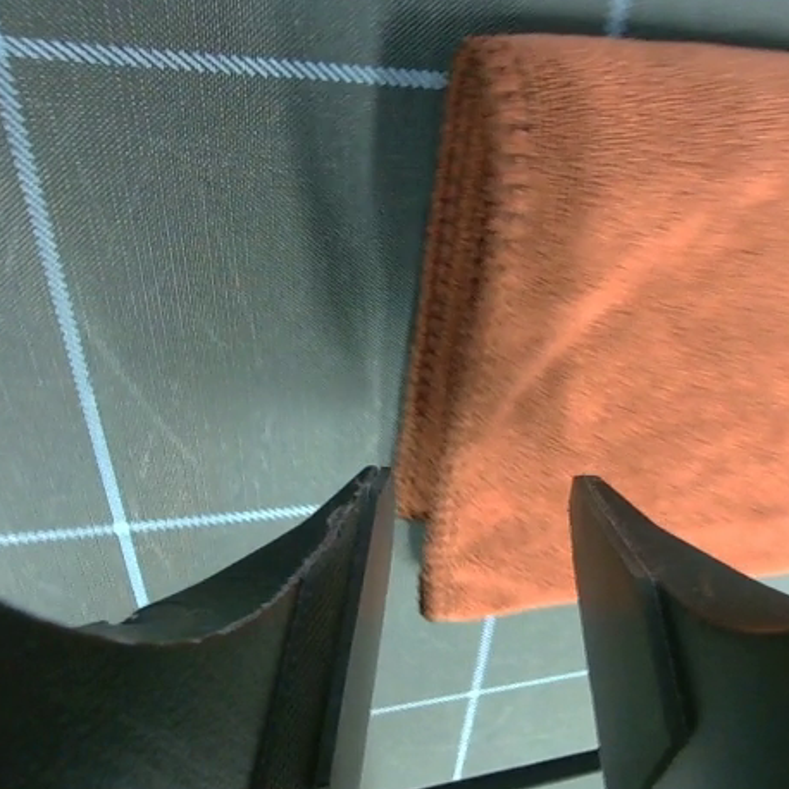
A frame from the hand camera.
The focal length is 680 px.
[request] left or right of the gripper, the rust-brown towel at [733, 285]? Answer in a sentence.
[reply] With the gripper as reference, the rust-brown towel sits to the right.
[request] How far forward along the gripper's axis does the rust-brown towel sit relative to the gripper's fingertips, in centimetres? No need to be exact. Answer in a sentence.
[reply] Measured along the approach axis, the fingertips are short of the rust-brown towel by 3 centimeters.
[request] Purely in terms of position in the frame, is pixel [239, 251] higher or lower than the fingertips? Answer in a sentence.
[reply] In the frame, pixel [239, 251] appears higher than the fingertips.
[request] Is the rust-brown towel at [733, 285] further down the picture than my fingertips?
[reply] No.
